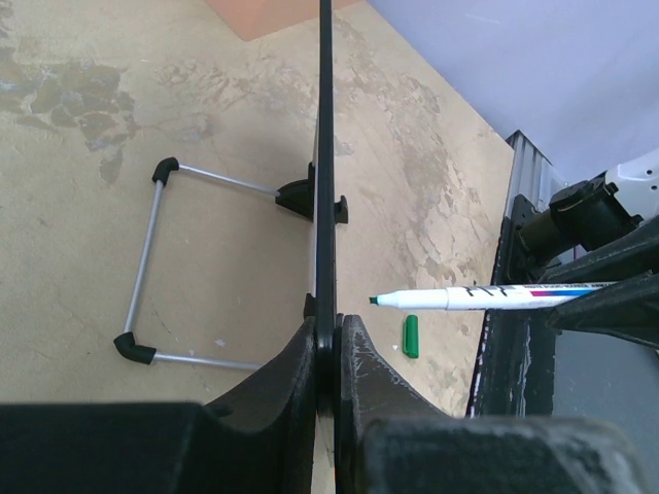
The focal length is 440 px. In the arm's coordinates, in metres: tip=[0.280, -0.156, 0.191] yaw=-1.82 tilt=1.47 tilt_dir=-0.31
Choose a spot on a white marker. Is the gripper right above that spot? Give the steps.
White marker: pixel (509, 297)
Spot straight below the gripper: (184, 433)
Error right in the picture ≈ 0.074 m
Error up in the picture ≈ 0.026 m
Picture right, in the arm's axes = (cos(yaw), sin(yaw)) = (cos(-1.82), sin(-1.82)) = (-0.247, -0.969)
Picture up, in the arm's axes = (-sin(yaw), cos(yaw)) = (0.969, -0.247)
Move = error right * picture right + error up * picture up = 0.074 * (-0.247, -0.969) + 0.026 * (0.969, -0.247) = (0.007, -0.078) m
Goal = tip + move = (0.280, -0.156) + (0.007, -0.078) = (0.287, -0.234) m
Distance to move = sqrt(0.007^2 + (-0.078)^2) = 0.078 m
Lined up (within 0.02 m)? 0.078 >= 0.02, so no
